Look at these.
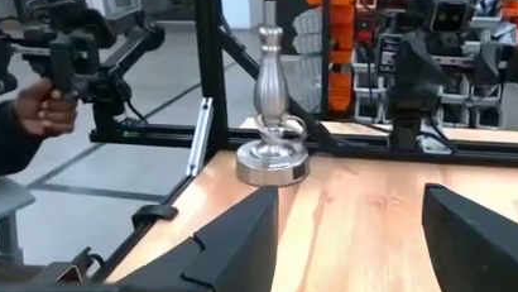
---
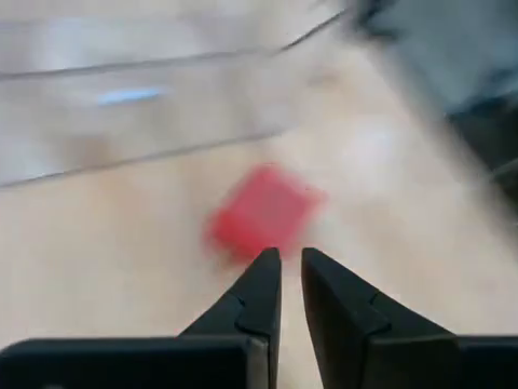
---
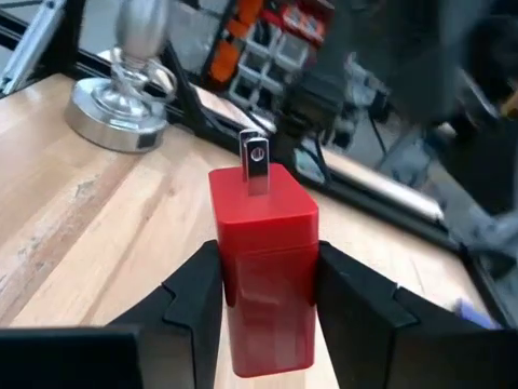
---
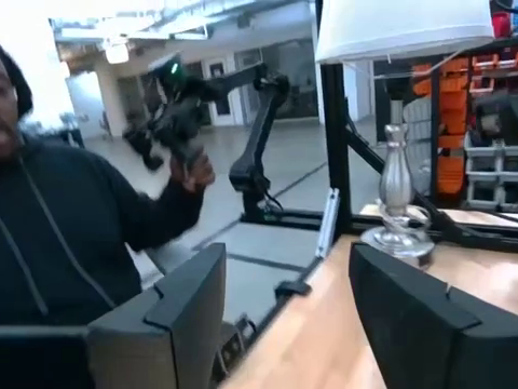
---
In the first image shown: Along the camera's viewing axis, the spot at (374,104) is 90.4 in out.
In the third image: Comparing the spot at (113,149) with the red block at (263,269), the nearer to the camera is the red block at (263,269).
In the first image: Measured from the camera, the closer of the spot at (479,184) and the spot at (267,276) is the spot at (267,276).
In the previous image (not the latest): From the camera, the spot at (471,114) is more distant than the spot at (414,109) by 2.1 in.
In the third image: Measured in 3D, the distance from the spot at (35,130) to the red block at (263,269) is 15.4 in.
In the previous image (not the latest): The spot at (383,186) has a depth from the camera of 26.1 in.
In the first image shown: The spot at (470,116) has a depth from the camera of 83.5 in.
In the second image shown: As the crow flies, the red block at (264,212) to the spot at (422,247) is 4.7 in.
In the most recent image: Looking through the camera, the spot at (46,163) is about 22.5 in away.
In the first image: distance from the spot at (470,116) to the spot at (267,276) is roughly 92.5 in
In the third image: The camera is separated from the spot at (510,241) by 106.5 in.
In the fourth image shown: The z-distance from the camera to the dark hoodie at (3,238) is 19.5 in.
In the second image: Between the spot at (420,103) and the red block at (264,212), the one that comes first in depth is the red block at (264,212).
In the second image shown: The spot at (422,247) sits 9.6 in from the camera.
